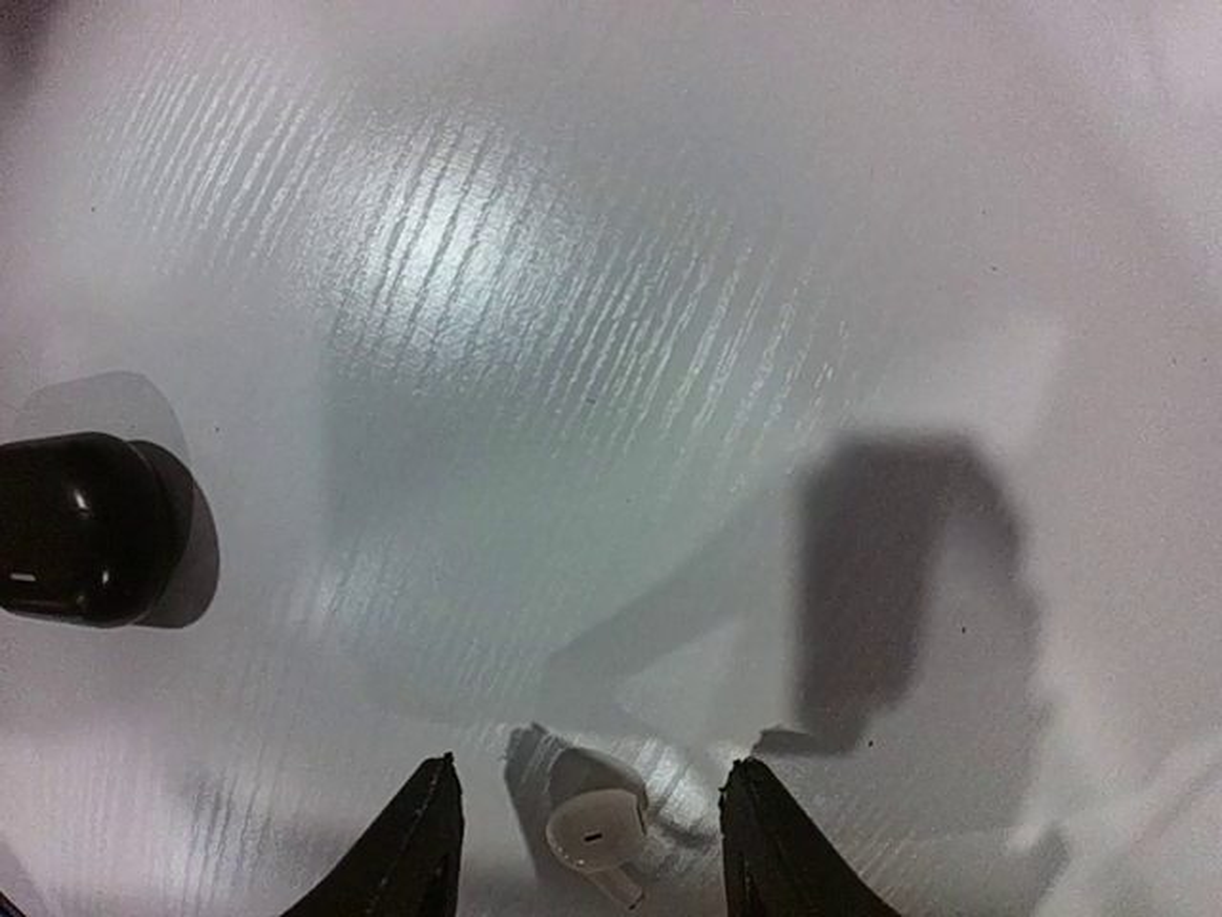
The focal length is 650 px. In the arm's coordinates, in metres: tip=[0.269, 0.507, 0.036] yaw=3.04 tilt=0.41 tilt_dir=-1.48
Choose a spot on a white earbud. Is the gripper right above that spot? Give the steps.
White earbud: pixel (596, 830)
Going straight down, the gripper lands at: (605, 743)
Offset right in the picture ≈ -0.001 m
Offset up in the picture ≈ -0.016 m
Picture right, in the arm's axes = (cos(yaw), sin(yaw)) = (cos(3.04), sin(3.04)) = (-0.995, 0.101)
Picture up, in the arm's axes = (-sin(yaw), cos(yaw)) = (-0.101, -0.995)
Move = offset right · picture right + offset up · picture up = -0.001 · (-0.995, 0.101) + (-0.016) · (-0.101, -0.995) = (0.003, 0.016) m
New position = tip + move = (0.269, 0.507) + (0.003, 0.016) = (0.272, 0.523) m
Distance to move = √(0.003² + 0.016²) = 0.016 m
Lined up (within 0.02 m)? 0.016 < 0.02, so yes
